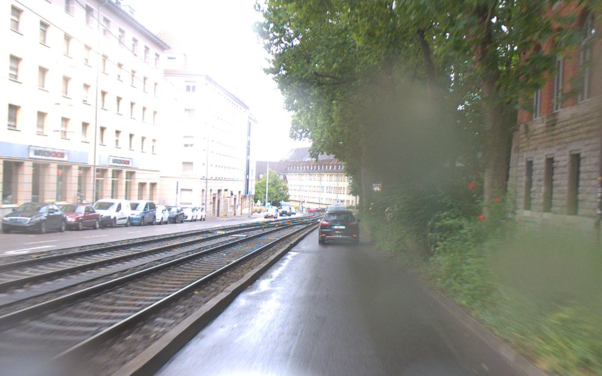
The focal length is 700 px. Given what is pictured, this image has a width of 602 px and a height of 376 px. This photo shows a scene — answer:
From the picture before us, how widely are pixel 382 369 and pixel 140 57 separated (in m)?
63.1

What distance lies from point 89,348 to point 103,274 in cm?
833

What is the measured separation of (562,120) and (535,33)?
12.3 m

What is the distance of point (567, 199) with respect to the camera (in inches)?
883

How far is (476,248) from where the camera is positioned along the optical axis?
11.5 m

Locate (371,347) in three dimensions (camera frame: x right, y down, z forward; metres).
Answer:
(0.81, 1.73, 7.88)

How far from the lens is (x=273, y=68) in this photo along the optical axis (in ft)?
106

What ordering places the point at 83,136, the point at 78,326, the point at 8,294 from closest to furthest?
1. the point at 78,326
2. the point at 8,294
3. the point at 83,136

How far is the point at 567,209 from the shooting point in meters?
22.3

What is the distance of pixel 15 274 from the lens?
629 inches

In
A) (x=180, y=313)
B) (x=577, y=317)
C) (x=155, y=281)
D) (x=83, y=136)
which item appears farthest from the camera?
(x=83, y=136)

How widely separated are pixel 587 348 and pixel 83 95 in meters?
51.4

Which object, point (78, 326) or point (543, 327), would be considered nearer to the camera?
point (543, 327)

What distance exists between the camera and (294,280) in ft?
50.3

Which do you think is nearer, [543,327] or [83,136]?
[543,327]

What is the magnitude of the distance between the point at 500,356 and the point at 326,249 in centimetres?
1936

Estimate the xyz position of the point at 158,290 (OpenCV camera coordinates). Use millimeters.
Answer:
(-2801, 1923, 13868)

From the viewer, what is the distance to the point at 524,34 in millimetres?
11955

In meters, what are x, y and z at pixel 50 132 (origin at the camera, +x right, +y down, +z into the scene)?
(-16.59, -3.49, 47.68)

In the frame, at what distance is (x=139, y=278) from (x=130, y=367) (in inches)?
351

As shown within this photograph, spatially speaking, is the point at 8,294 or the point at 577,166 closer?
the point at 8,294

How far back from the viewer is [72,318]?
10416 mm

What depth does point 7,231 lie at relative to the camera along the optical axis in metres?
34.0
